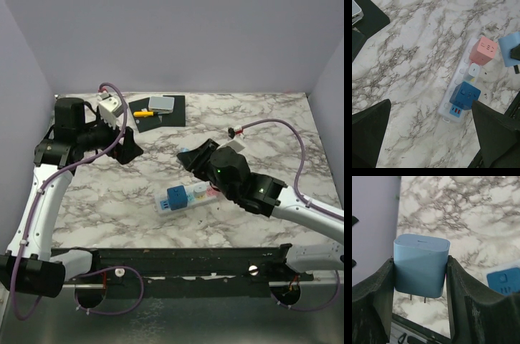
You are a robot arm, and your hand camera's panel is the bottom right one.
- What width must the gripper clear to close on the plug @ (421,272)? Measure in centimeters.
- 4.0 cm
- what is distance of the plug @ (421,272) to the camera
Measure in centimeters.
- 13.2 cm
